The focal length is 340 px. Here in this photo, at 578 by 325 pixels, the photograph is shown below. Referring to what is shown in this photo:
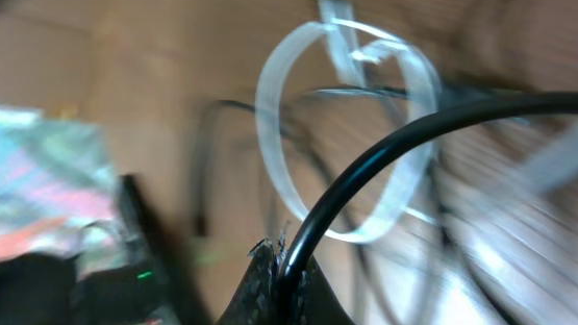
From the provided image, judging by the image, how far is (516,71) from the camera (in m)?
0.142

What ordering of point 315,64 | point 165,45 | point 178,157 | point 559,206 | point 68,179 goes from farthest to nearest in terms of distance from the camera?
point 68,179
point 165,45
point 178,157
point 315,64
point 559,206

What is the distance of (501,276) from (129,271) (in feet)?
1.096

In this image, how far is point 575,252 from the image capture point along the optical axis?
127 mm

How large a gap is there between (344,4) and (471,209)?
0.141 m

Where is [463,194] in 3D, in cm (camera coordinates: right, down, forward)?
(7.9, 1.4, 15.6)

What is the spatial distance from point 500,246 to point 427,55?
94mm

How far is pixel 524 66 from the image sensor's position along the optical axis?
14.0 cm

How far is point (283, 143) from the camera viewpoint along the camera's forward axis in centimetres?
25.0

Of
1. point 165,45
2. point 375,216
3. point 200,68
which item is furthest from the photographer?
point 165,45

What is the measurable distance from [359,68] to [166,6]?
0.345 metres

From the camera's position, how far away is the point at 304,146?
23.4cm

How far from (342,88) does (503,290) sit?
13.2cm

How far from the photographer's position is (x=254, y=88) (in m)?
0.279

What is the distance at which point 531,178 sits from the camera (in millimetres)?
137

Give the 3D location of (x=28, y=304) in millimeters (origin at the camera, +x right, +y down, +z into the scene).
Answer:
(-223, 122, 282)

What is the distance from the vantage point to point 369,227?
19.3 cm

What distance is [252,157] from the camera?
11.00 inches

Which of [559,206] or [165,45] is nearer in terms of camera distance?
[559,206]

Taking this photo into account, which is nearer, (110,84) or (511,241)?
(511,241)

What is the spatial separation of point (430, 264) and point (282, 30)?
0.619 feet

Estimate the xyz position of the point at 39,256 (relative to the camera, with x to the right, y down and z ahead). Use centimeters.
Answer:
(-23.6, 8.9, 31.0)

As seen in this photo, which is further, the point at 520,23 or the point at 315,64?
the point at 315,64
